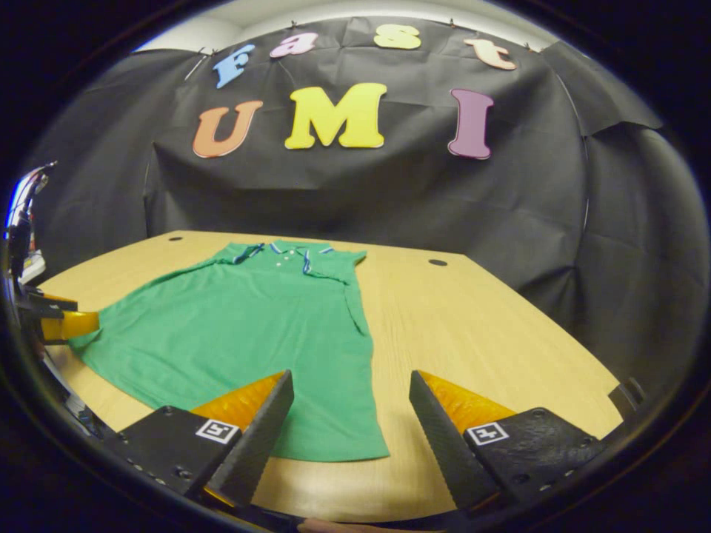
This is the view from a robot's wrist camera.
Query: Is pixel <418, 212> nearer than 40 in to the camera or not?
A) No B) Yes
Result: B
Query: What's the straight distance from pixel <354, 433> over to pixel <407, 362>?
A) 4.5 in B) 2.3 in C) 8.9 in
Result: A
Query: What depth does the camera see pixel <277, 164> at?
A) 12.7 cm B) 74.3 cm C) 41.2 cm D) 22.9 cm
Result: B
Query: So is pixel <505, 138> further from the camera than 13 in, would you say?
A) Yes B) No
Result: A
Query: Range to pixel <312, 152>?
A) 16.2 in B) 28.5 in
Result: B
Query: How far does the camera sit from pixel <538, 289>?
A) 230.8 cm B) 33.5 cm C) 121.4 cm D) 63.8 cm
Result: D
